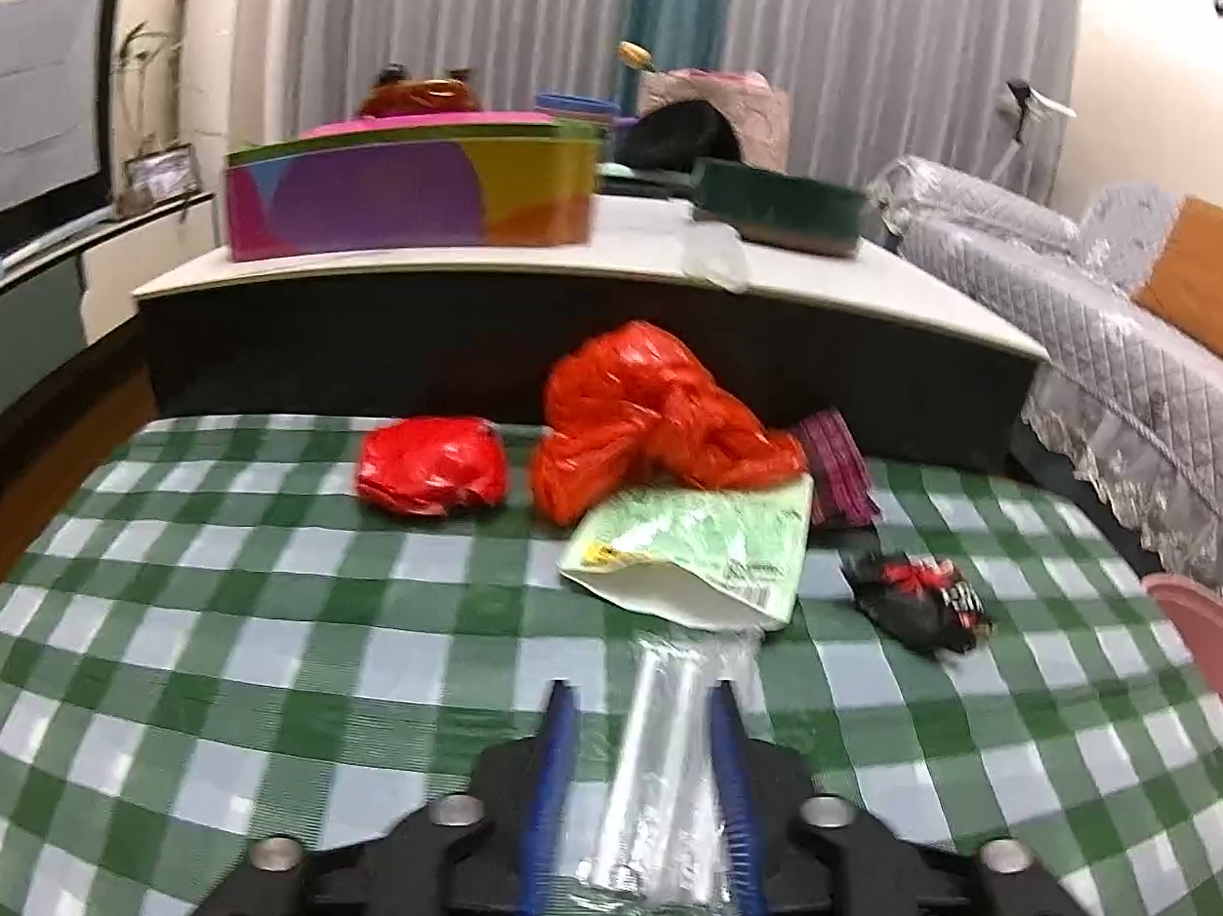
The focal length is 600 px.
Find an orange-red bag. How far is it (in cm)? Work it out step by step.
Pixel: (634, 406)
Endpoints: (639, 321), (667, 471)
Span in the image = √((667 − 639)² + (471 − 321)²) = 153 px
True span ≈ 7.2 cm
Depth = focal length × true span ÷ span in the image = 600 × 7.2 ÷ 153 = 28.2 cm
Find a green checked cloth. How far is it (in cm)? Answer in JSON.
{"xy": [223, 653], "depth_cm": 18.9}
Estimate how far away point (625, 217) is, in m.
0.434
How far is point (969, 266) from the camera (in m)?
1.109
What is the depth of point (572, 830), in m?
0.164
